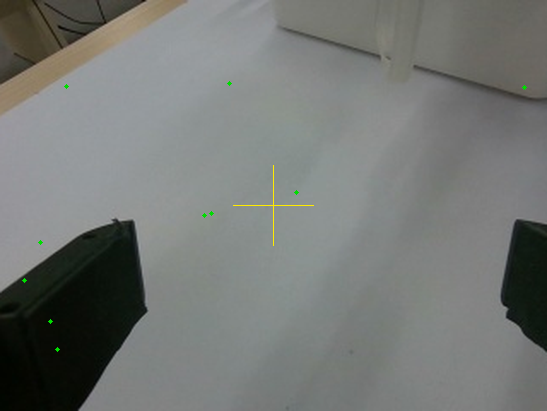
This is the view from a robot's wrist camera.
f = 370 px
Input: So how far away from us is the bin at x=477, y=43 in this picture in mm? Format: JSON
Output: {"result_mm": 259}
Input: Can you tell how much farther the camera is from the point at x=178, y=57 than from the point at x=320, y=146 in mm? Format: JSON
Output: {"result_mm": 98}
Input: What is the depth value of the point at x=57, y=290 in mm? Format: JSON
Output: {"result_mm": 64}
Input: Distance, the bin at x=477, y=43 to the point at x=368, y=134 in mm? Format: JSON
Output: {"result_mm": 101}
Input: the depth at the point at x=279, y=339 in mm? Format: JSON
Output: {"result_mm": 188}
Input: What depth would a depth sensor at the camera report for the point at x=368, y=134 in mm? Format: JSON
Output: {"result_mm": 272}
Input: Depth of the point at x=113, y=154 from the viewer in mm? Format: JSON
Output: {"result_mm": 289}
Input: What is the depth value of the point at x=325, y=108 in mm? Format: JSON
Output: {"result_mm": 295}
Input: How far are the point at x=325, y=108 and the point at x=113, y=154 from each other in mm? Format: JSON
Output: {"result_mm": 168}
